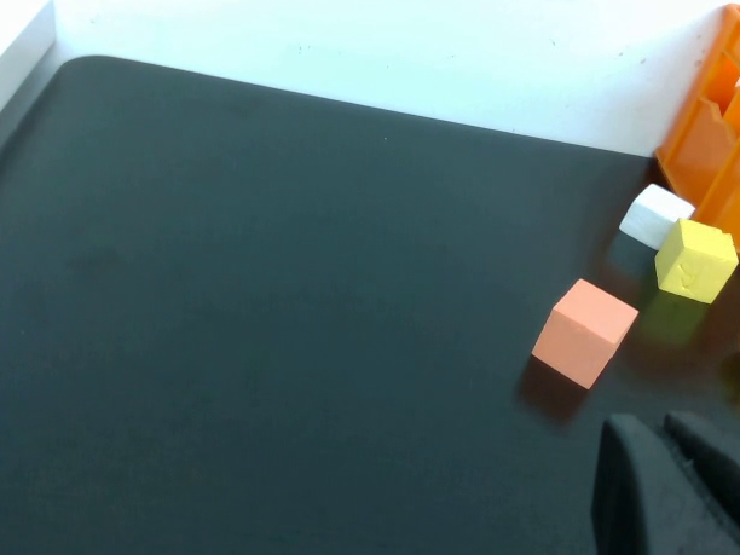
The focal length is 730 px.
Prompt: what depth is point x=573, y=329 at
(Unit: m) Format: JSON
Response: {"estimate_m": 0.392}

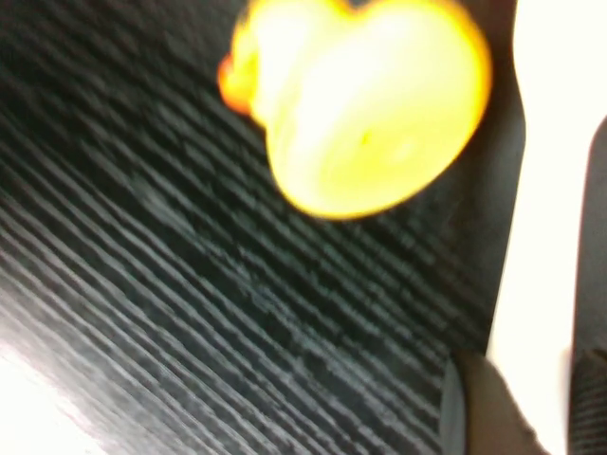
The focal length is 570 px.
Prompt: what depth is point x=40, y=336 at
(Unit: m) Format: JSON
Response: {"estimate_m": 0.159}

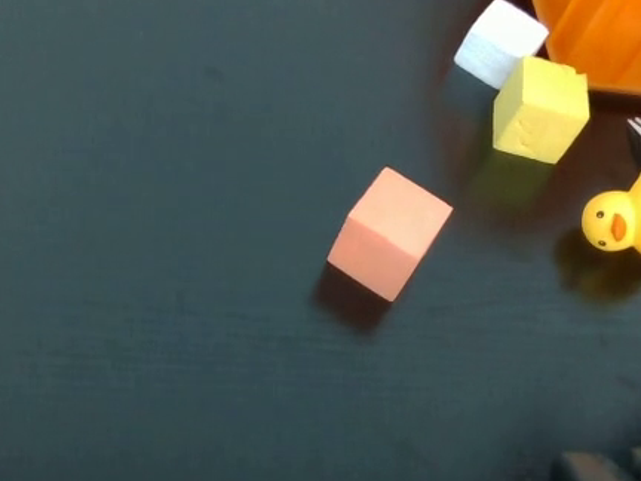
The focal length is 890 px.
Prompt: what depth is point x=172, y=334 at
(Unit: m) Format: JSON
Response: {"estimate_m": 0.382}

